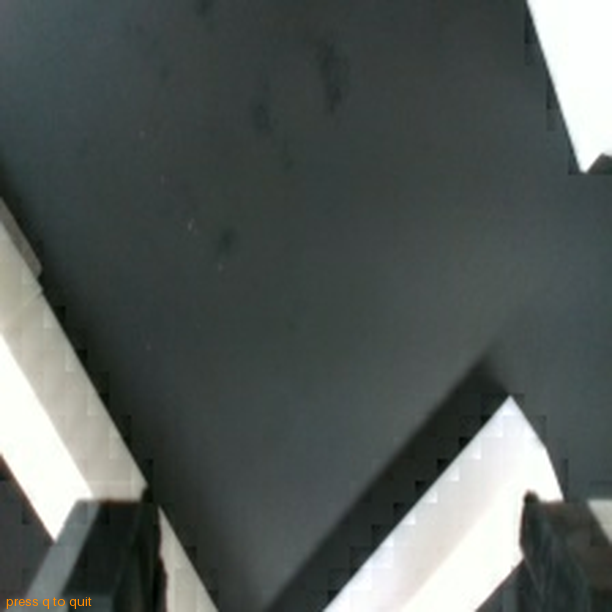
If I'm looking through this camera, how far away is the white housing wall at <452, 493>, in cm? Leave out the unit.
20.2

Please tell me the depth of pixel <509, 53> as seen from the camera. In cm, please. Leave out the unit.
18.2

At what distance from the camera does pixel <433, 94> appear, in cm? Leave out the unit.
18.3

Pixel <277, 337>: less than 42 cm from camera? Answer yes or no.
Yes.

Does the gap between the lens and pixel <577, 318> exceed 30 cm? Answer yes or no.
No.

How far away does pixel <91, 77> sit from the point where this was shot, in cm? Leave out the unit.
17.5

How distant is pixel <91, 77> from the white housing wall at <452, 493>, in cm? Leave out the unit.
18.7

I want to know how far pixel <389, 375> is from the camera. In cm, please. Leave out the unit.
20.3

